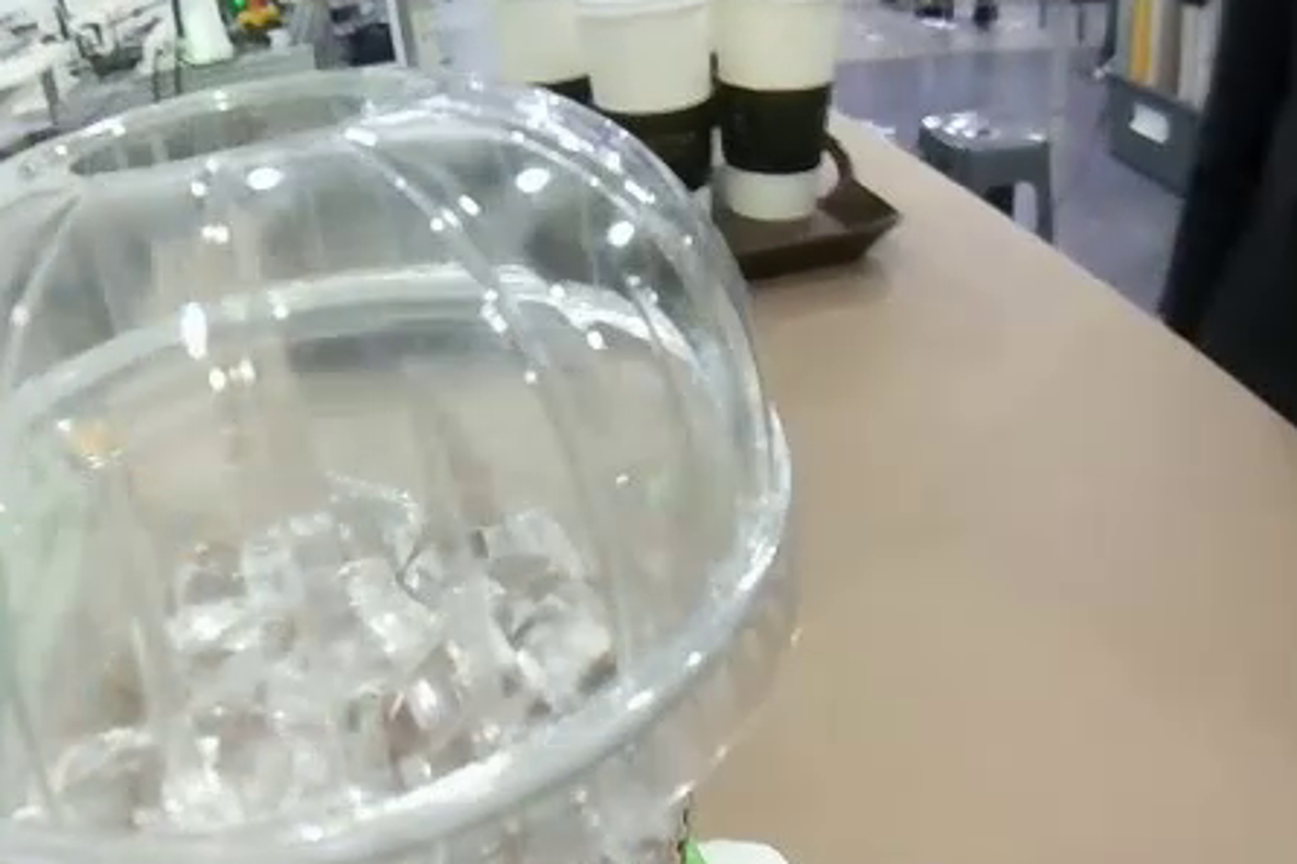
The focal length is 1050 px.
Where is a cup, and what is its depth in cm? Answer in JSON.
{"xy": [647, 18], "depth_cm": 57.2}
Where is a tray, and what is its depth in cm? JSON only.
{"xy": [853, 216], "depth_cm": 64.5}
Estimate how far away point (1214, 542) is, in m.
0.372
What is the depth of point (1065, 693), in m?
0.327
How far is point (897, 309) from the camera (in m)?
0.568
